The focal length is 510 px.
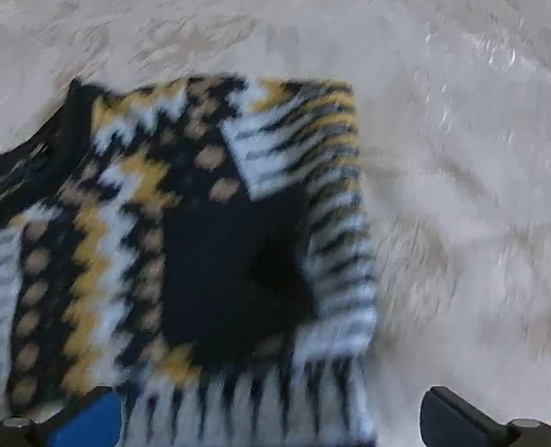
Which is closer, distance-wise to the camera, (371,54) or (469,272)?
(469,272)

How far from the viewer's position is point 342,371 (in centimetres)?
17.9

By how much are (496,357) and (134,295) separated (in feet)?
0.50

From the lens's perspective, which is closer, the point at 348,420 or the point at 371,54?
the point at 348,420

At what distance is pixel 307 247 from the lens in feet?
0.68

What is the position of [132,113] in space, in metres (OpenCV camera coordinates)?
(-0.079, -0.063, 0.274)

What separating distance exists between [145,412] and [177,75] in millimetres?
197

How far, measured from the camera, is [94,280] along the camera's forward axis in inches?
8.77

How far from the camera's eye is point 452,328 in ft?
0.61

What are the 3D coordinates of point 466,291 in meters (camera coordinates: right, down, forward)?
(0.075, 0.025, 0.191)

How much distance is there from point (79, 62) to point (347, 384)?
11.47 inches

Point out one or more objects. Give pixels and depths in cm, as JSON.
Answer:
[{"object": "bare bedspread", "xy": [543, 100], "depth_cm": 22.5}]

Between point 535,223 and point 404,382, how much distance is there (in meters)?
0.09

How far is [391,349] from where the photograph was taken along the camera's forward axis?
18.7 cm

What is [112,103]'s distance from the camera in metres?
0.28

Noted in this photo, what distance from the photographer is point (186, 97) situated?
0.27 metres

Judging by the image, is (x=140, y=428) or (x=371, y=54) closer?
(x=140, y=428)

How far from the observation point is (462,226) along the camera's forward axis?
0.674 ft
